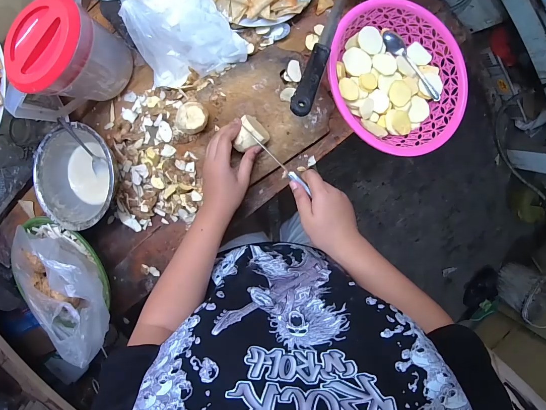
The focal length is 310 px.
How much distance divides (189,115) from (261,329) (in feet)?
1.069

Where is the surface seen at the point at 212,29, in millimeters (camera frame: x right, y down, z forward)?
(-92, -261, 407)

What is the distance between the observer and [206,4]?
38.5cm

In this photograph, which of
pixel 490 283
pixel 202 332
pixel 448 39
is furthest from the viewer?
pixel 490 283

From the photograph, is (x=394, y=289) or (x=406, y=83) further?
(x=406, y=83)

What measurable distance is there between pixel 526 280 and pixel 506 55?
131.2 cm

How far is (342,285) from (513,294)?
1842 mm

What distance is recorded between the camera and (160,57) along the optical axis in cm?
42.0

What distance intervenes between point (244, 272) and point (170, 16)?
1.285 feet

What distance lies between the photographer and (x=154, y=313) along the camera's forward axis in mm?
373

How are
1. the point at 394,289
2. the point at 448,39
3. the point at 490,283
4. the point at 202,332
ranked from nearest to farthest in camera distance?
the point at 202,332, the point at 394,289, the point at 448,39, the point at 490,283

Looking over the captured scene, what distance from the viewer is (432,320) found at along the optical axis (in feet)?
1.157

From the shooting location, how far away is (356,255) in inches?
15.57

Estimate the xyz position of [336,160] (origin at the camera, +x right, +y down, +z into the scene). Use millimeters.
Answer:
(275, -188, 1309)

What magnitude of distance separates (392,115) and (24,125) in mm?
653

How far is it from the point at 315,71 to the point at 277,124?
14.1 cm

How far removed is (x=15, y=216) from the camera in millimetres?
512

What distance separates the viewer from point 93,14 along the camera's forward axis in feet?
1.450

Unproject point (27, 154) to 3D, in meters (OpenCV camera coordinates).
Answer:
(-0.482, -0.085, 0.460)

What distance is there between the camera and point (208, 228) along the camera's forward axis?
0.445 metres

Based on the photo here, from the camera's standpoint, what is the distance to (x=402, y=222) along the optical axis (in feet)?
4.607

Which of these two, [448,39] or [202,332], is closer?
[202,332]
